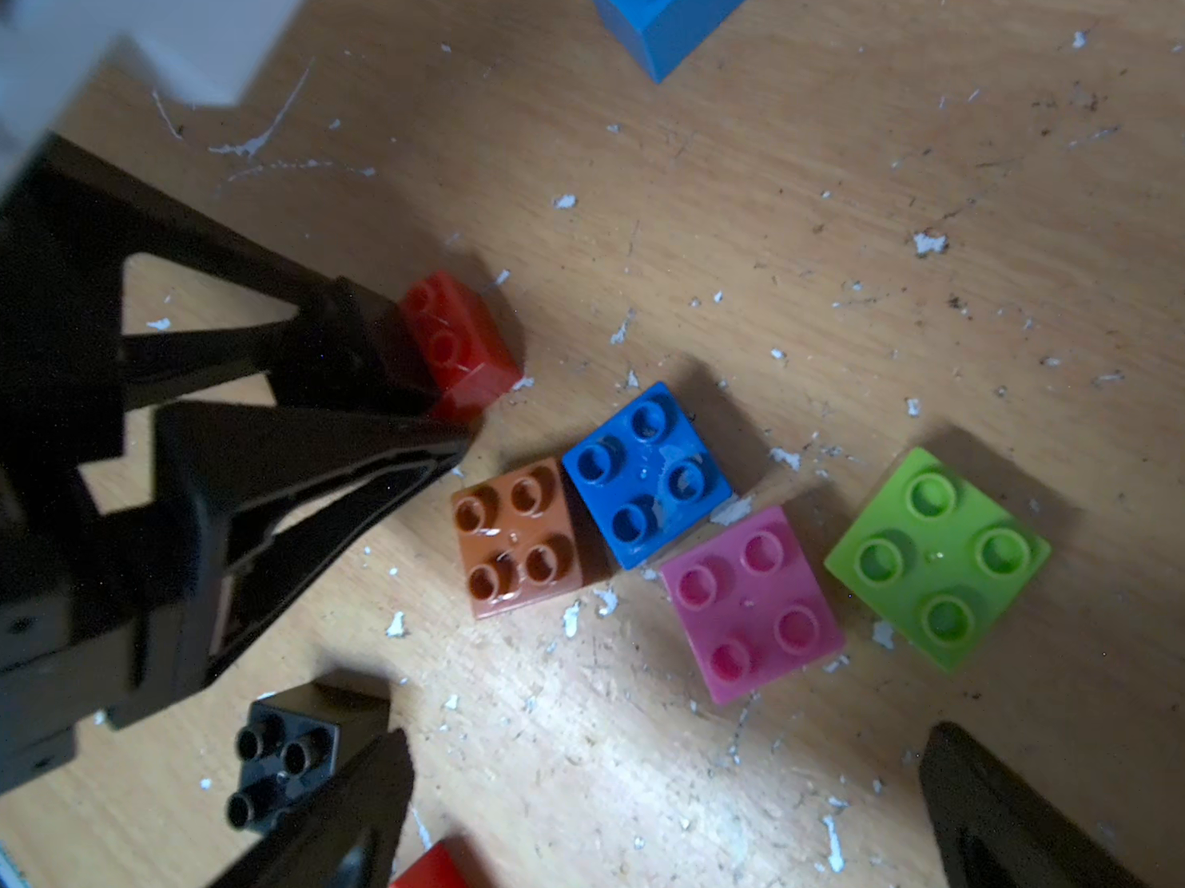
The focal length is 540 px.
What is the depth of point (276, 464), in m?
0.098
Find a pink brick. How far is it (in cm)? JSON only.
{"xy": [747, 597], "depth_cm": 11.9}
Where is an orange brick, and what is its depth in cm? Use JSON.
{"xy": [512, 517], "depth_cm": 13.5}
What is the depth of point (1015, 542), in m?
0.106
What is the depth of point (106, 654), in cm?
8.6
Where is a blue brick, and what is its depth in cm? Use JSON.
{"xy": [651, 484], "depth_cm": 12.7}
